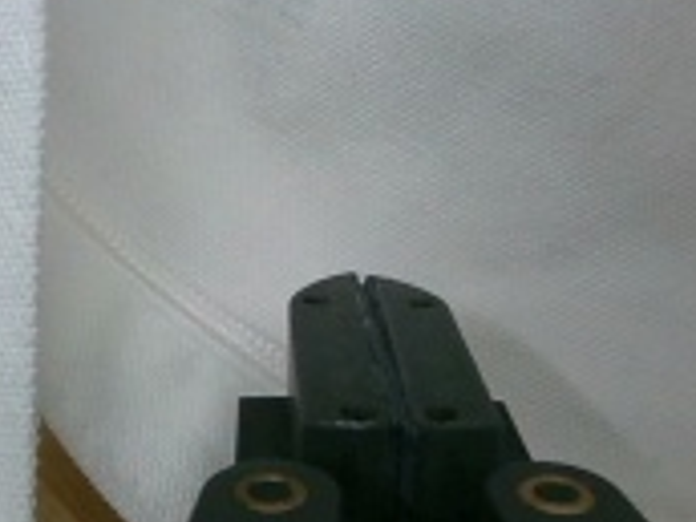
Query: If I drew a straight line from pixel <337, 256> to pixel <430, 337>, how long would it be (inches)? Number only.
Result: 0.9
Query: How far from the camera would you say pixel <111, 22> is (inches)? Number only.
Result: 5.6
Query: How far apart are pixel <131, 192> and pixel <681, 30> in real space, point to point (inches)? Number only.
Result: 3.2
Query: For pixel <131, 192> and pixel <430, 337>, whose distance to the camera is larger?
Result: pixel <131, 192>
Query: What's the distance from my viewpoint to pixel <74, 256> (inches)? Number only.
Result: 4.9
